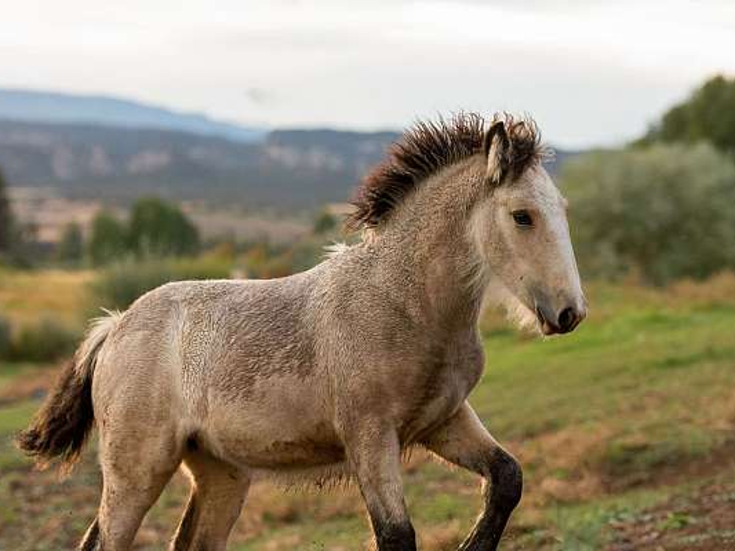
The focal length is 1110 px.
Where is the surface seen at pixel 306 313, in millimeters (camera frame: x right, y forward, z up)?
(-344, 6316, -215)

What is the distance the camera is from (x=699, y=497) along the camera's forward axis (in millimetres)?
10197

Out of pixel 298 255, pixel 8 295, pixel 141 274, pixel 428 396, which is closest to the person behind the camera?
pixel 428 396

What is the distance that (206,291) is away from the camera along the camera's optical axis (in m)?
6.96

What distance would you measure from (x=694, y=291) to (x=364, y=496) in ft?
83.9

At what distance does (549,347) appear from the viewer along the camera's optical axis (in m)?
24.1

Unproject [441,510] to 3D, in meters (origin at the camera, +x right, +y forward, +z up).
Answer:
(0.78, 11.61, -2.45)

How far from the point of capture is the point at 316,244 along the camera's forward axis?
50.7 m

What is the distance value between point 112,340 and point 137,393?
1.65 feet

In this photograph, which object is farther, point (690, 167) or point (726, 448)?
point (690, 167)

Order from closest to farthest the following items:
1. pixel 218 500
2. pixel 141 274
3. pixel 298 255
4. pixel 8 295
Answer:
pixel 218 500 < pixel 141 274 < pixel 298 255 < pixel 8 295

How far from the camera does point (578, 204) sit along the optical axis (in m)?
53.9

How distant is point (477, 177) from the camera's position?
6028 millimetres

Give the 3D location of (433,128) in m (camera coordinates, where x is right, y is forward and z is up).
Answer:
(0.38, 6.34, 0.83)

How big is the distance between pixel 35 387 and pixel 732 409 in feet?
78.5

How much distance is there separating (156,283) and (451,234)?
3973cm

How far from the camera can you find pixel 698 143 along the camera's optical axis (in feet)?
198

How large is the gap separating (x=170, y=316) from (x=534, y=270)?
2420 millimetres

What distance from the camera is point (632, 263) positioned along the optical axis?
176 ft

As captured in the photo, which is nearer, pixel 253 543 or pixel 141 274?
pixel 253 543

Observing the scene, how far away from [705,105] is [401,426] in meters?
66.0

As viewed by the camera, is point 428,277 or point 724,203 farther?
point 724,203

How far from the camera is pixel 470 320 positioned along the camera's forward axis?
603 cm
